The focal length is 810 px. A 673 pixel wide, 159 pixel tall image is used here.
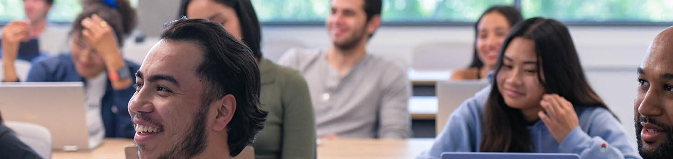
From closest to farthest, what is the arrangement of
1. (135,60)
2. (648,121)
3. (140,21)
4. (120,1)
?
(648,121) → (120,1) → (135,60) → (140,21)

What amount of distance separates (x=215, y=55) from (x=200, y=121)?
0.12 m

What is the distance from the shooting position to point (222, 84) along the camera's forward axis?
1484 mm

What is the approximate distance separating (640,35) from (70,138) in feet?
16.2

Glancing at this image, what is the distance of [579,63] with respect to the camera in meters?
2.36

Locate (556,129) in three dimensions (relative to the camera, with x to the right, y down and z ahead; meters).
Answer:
(0.60, 0.14, 2.23)

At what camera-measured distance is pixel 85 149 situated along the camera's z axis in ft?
9.43

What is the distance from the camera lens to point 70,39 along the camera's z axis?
137 inches

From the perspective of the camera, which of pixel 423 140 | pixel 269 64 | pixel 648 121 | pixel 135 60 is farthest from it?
pixel 135 60

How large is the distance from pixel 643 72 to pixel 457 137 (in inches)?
39.6

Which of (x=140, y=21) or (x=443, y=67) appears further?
(x=140, y=21)

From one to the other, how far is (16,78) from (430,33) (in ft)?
12.0

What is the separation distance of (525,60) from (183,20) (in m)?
1.14

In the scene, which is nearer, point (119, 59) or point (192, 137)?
point (192, 137)

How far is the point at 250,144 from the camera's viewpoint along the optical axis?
5.79 ft

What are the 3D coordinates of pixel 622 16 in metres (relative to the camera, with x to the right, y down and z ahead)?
(2.28, -0.50, 6.49)

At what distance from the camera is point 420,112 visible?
3.89m

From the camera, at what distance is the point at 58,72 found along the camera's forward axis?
3.45 meters

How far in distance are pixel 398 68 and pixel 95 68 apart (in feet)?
4.32

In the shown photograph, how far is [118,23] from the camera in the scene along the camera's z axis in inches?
146

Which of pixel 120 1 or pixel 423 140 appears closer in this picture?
pixel 423 140

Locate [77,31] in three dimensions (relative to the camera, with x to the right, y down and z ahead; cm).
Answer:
(-109, -20, 341)

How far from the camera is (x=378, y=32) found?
660cm
